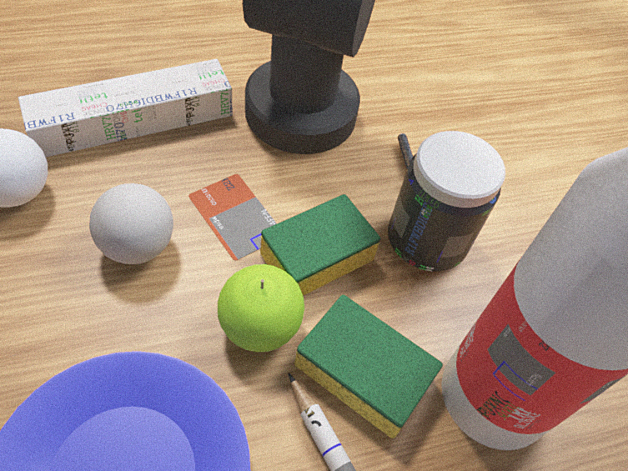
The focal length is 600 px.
> distance camera the box at (126, 107)
Use a full sentence.
The camera is separated from the box at (126, 107) by 56 centimeters.
> Work out how far the ball at (131, 223) is from the camera's viewpoint. Use a full sentence.
Measured from the camera, the ball at (131, 223) is 46 centimeters away.
> Need depth of the sponge at (320, 243) from the camera. Use a full sentence.
The distance from the camera to the sponge at (320, 243) is 50 centimeters.
> i need the depth for the jar at (445, 200)
Use a full sentence.
In camera coordinates, the jar at (445, 200) has a depth of 46 centimeters.
> What is the range offset of point (319, 107) behind point (359, 233)? Use a full sentence.
The camera's distance to point (319, 107) is greater than its distance to point (359, 233) by 8 centimeters.
> Check which of point (477, 252) and point (479, 463) is farther from the camera. Use a full sentence.
Of the pair point (477, 252) and point (479, 463), the one farther out is point (477, 252).
> Checking: how far is point (290, 296) from my camera right now? Use a full sentence.
Measured from the camera, point (290, 296) is 44 centimeters away.
